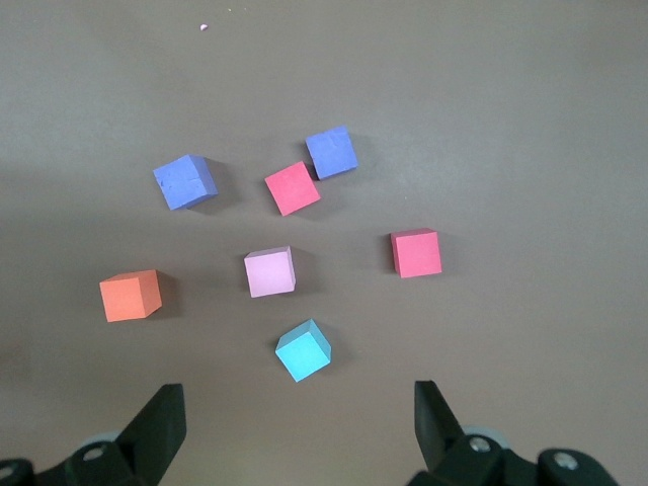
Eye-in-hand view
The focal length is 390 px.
Estimate the camera's range to point [52, 153].
Around 61.2 centimetres

Tell me the distance from the viewpoint to point [539, 436].
Around 65.3 centimetres

is the camera less than 30 centimetres away from point [572, 307]
No

